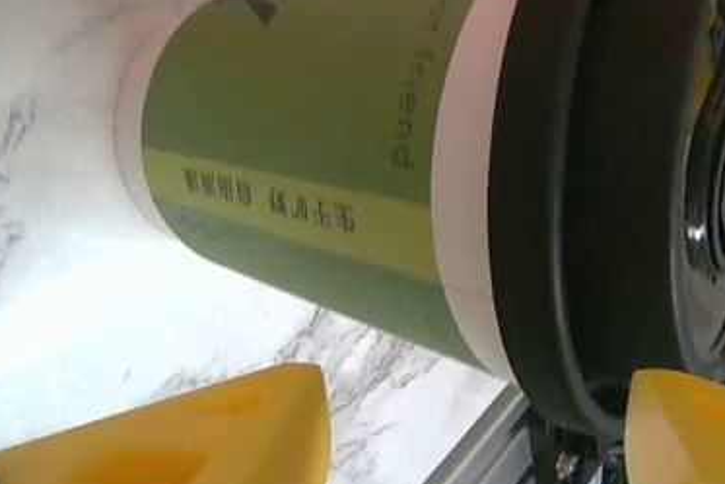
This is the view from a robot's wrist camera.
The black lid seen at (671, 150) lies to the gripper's right.
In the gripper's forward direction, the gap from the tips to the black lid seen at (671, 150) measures 1.4 centimeters.
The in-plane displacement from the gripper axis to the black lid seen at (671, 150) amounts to 2.3 centimeters to the right and 2.9 centimeters up.
